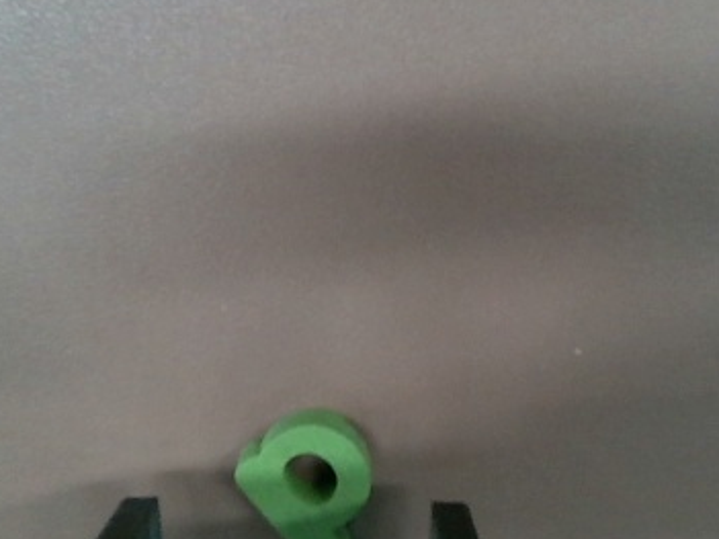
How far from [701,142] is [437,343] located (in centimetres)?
6.5

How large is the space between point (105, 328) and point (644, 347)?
11.0 cm

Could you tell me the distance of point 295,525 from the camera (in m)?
0.162

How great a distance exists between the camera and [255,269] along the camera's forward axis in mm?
159

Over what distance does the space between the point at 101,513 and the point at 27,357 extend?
0.124 ft

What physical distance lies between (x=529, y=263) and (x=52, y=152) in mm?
96

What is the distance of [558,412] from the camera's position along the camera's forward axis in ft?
0.547

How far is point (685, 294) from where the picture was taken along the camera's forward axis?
0.161 m

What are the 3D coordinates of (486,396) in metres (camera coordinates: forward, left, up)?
(0.166, -0.026, -0.026)

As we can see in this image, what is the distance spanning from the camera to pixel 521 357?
164 millimetres

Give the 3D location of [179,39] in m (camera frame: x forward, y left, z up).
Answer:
(0.148, 0.034, 0.043)

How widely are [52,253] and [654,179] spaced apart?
0.394ft

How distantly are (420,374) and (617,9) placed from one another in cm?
8.1

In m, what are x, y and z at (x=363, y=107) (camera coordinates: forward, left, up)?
(0.152, -0.001, 0.031)

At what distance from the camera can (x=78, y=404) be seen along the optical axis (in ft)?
0.541

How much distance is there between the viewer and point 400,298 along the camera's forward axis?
0.526 ft

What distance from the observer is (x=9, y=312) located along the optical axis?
16.0cm

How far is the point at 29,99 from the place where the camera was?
0.150 meters
